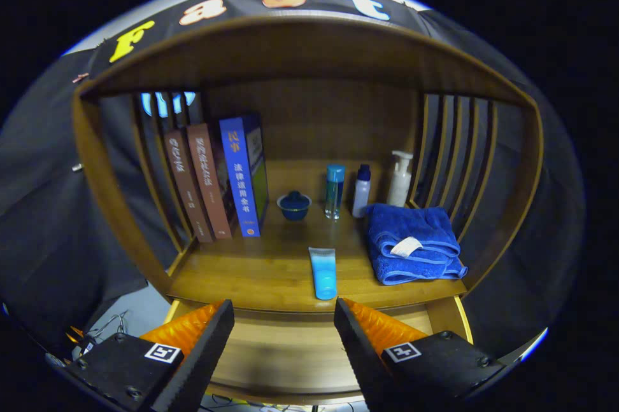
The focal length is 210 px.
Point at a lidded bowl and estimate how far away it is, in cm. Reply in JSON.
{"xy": [294, 205], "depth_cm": 44.8}
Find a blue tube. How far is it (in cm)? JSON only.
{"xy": [323, 273], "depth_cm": 32.7}
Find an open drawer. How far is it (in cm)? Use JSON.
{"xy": [281, 360], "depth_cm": 29.2}
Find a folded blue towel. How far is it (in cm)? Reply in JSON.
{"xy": [412, 243], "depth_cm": 29.6}
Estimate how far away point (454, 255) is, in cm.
28.0
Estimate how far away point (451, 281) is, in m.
0.289
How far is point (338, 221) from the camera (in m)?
0.471
